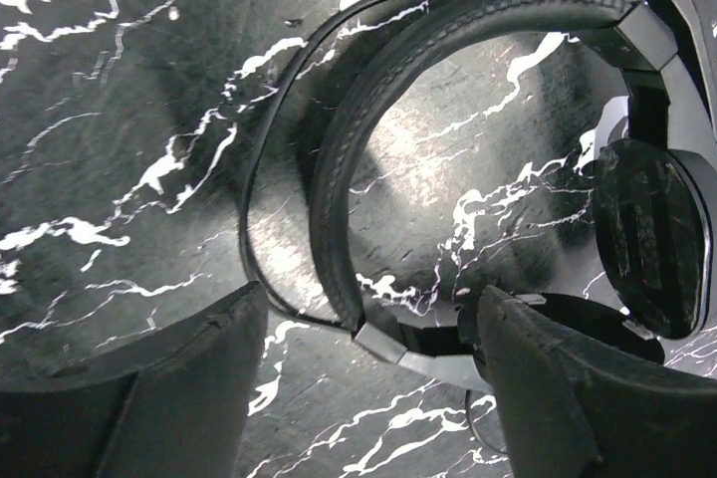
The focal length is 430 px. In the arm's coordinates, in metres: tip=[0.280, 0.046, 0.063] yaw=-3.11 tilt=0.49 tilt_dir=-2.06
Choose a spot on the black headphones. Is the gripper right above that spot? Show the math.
Black headphones: pixel (665, 169)
Going straight down, the gripper lands at: (359, 269)
Offset right in the image ≈ 0.112 m
Offset up in the image ≈ 0.036 m
Image right, in the arm's axes = (cos(yaw), sin(yaw)) = (cos(-3.11), sin(-3.11)) = (-1.000, -0.032)
Image up, in the arm's axes = (-sin(yaw), cos(yaw)) = (0.032, -1.000)
Move = offset right × image right + offset up × image up = 0.112 × (-1.000, -0.032) + 0.036 × (0.032, -1.000) = (-0.111, -0.040) m
Goal = tip + move = (0.280, 0.046) + (-0.111, -0.040) = (0.169, 0.006) m
Length of the move = √((-0.111)² + (-0.040)²) = 0.118 m
Lined up (within 0.02 m)? 0.118 ≥ 0.02, so no
